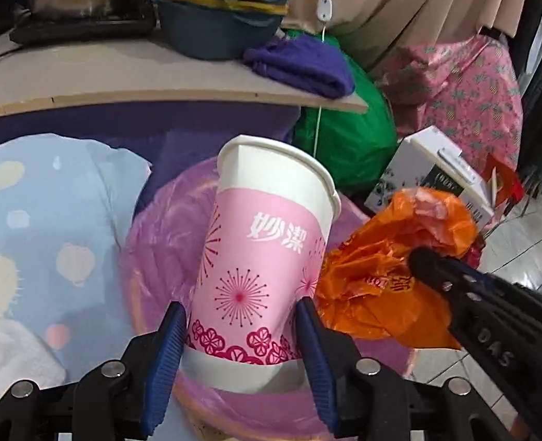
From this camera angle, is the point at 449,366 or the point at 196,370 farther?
the point at 449,366

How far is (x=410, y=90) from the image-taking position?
0.850m

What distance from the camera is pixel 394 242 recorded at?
0.174 m

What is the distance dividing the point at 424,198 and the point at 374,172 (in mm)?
611

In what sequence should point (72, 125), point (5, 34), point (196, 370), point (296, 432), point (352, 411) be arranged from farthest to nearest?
point (5, 34), point (72, 125), point (296, 432), point (196, 370), point (352, 411)

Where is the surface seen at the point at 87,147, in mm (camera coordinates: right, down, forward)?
(-209, -86, 318)

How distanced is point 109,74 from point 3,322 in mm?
361

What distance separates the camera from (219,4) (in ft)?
1.245

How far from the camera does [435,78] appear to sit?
2.592 feet

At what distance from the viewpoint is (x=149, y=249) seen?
0.748 feet

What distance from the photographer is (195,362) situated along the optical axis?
0.332ft

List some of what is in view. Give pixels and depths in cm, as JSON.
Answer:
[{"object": "pink paper cup", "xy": [265, 272], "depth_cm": 10.8}]

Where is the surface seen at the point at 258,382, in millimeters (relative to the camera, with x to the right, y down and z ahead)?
(-3, 55, 98)

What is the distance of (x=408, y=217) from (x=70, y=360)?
236 mm

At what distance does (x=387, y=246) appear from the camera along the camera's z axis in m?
0.172

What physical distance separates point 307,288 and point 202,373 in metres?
0.050

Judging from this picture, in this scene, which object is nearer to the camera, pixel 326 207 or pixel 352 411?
pixel 352 411

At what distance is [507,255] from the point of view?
1.770 meters
